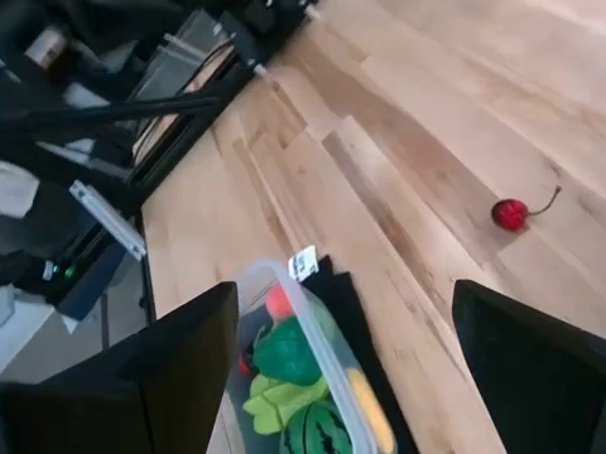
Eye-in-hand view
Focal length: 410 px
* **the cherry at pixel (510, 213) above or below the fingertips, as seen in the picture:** above
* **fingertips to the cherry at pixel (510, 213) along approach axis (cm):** 17.0
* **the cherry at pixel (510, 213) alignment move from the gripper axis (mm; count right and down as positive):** 124, 33
